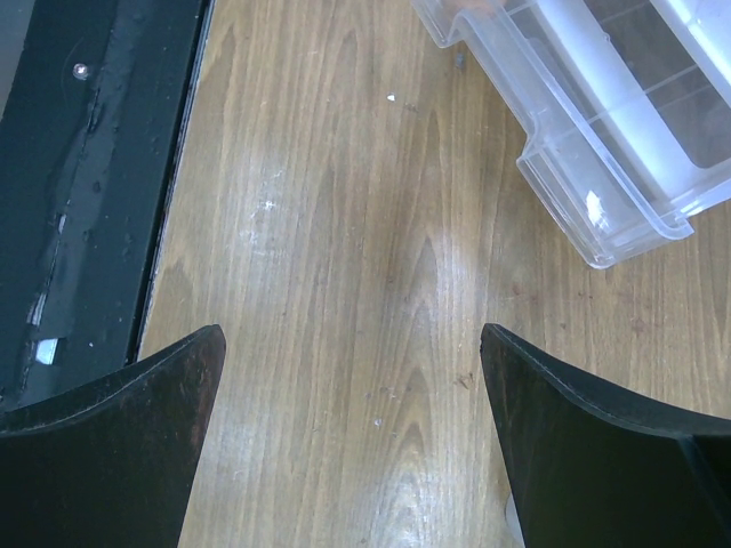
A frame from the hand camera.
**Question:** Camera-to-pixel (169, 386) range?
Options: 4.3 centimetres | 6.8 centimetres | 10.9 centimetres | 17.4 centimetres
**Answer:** 10.9 centimetres

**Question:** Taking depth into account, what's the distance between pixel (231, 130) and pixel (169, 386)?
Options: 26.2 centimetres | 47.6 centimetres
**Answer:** 26.2 centimetres

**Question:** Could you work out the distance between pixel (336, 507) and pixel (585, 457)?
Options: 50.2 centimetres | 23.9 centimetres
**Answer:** 23.9 centimetres

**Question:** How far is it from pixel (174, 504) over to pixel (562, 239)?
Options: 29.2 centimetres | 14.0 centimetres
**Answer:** 29.2 centimetres

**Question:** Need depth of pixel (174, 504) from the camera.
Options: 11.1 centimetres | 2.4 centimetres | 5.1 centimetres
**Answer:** 11.1 centimetres

